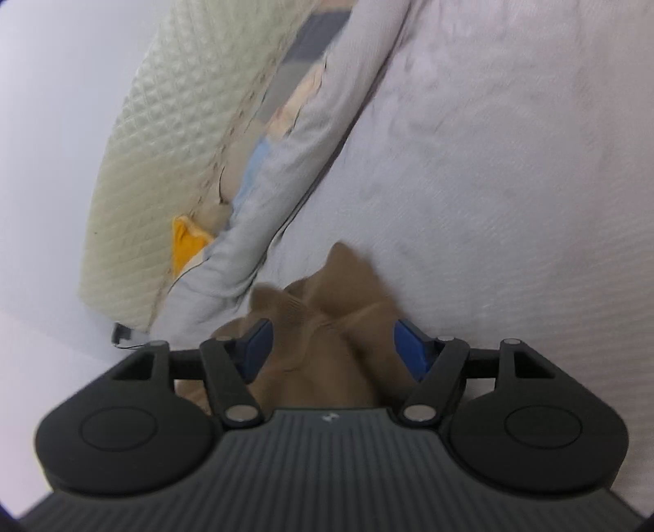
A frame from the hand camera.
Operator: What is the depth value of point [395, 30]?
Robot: Maybe 363 mm.
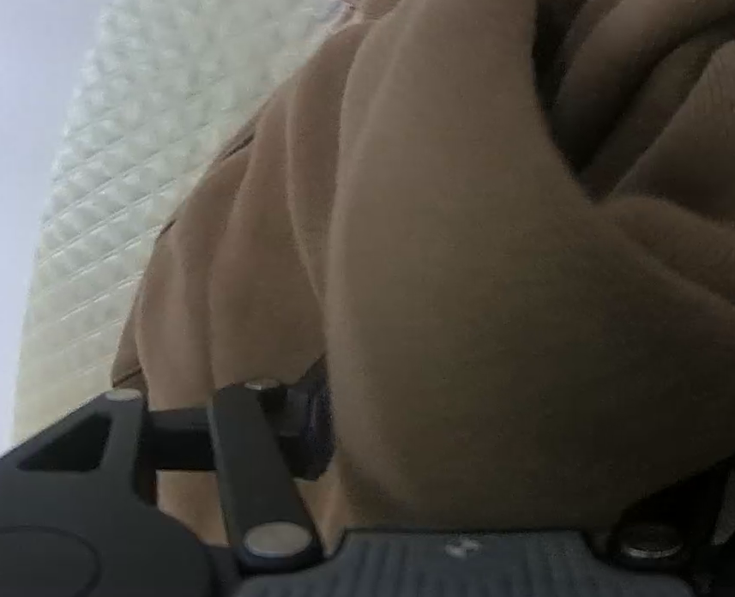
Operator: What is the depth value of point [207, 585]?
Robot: Maybe 56 mm.
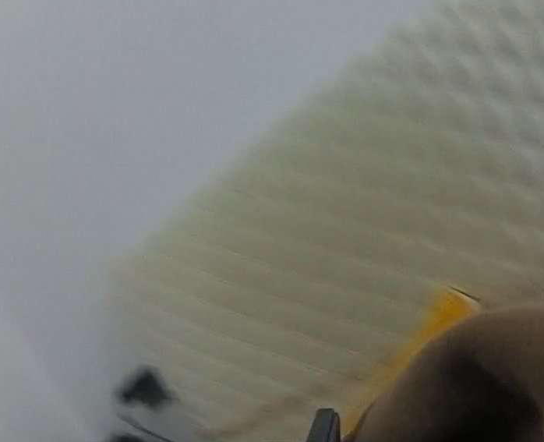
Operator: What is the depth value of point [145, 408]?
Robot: Maybe 1286 mm.
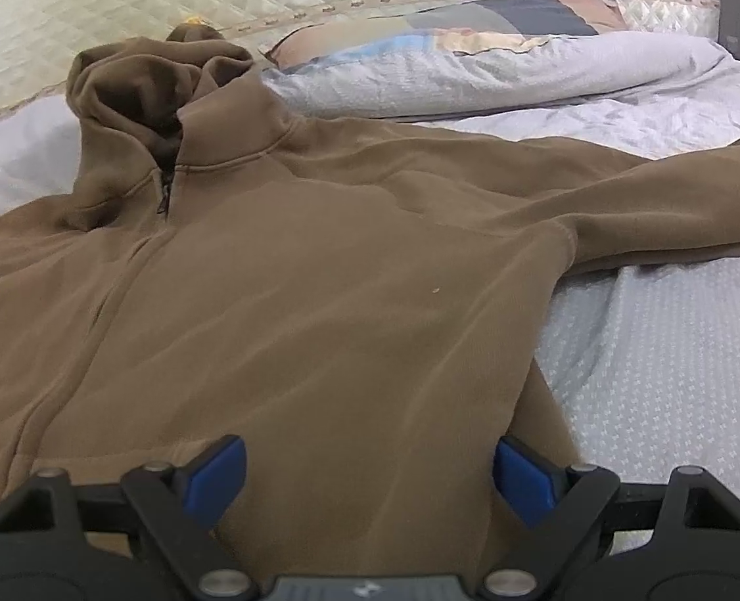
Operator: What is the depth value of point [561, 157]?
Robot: Maybe 381 mm.
